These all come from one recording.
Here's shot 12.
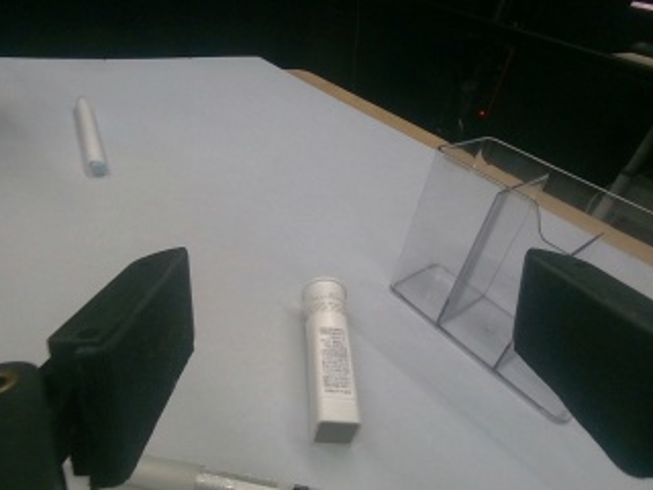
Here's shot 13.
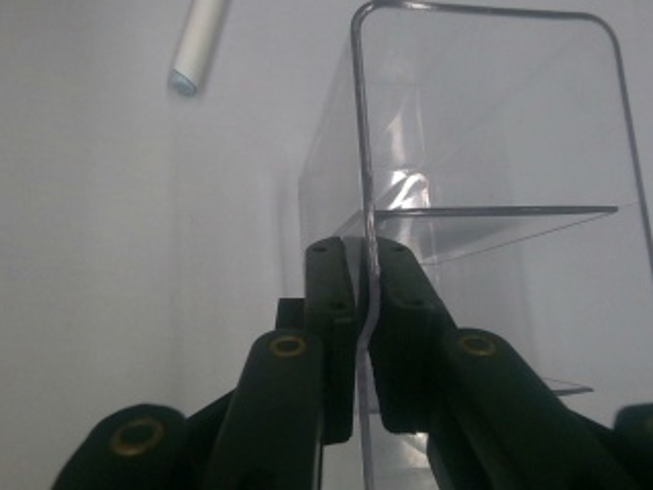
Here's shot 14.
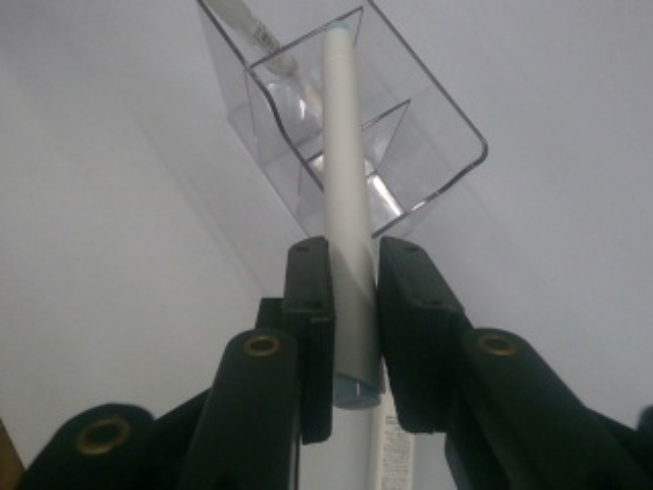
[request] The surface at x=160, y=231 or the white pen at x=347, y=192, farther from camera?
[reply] The surface at x=160, y=231
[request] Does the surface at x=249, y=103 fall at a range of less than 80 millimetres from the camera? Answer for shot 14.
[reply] No
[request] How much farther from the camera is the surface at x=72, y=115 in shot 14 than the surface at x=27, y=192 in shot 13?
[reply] 85 millimetres
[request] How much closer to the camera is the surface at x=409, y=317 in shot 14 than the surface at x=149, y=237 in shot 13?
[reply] 114 millimetres
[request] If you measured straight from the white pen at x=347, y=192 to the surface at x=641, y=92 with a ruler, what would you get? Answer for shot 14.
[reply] Approximately 314 millimetres
